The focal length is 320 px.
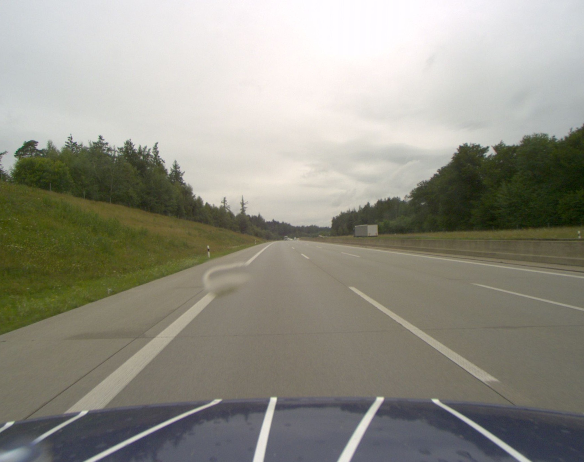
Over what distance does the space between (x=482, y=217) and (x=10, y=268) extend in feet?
265

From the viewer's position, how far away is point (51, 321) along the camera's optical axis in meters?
6.42

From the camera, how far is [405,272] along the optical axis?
13342 mm

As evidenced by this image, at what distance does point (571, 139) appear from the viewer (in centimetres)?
5661

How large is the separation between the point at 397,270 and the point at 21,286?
47.7 feet

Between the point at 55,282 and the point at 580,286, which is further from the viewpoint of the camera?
the point at 55,282

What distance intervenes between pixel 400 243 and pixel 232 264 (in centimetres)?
1744

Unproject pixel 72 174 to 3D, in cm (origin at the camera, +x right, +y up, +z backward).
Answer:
(-3478, 879, -4792)

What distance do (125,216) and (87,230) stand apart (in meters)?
15.9

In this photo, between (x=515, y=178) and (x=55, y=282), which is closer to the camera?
(x=55, y=282)

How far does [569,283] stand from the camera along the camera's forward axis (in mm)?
9810

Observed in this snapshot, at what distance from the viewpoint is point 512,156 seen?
68621 mm

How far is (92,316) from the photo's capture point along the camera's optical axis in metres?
6.85

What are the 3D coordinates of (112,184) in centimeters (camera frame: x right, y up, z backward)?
(-3594, 925, -6084)

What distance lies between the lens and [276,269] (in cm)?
1592

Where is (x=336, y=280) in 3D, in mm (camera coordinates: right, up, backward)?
(1526, -1811, -11453)

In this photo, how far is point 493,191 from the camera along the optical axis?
72392mm

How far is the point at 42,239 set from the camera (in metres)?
16.3

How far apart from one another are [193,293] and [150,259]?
44.5ft

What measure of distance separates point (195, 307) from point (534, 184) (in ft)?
234

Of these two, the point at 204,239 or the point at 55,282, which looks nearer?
the point at 55,282

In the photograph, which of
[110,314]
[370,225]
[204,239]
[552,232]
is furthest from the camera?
[370,225]

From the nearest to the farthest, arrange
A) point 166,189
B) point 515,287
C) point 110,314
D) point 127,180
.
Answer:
1. point 110,314
2. point 515,287
3. point 127,180
4. point 166,189
